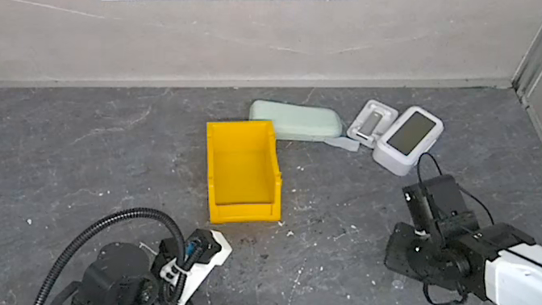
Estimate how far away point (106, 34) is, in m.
1.171
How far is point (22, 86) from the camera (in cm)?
124.7
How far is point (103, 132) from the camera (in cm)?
115.9
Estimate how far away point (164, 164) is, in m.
1.108
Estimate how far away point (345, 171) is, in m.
1.096
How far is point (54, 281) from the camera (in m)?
0.582
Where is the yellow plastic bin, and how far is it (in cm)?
(243, 165), 113.7 cm
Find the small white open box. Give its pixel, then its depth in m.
(368, 127), 1.144 m
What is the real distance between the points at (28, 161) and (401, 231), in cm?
68.4
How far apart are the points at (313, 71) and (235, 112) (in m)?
0.205
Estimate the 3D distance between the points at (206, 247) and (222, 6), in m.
0.602
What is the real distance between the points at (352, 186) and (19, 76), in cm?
73.1
